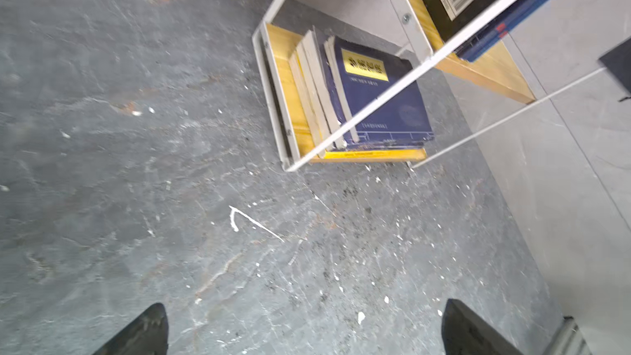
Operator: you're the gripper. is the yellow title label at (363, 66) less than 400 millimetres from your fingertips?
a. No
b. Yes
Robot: b.
